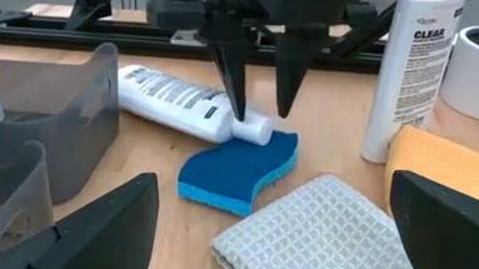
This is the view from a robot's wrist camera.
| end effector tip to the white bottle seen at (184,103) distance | 0.264 m |
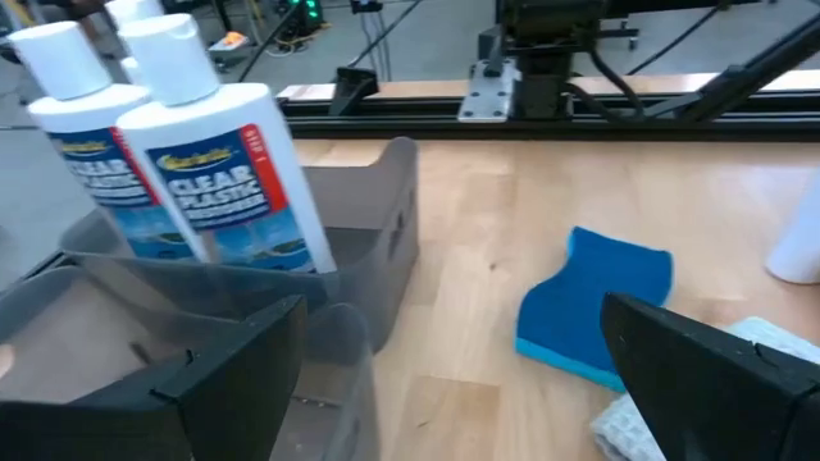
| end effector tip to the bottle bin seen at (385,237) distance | 0.113 m |
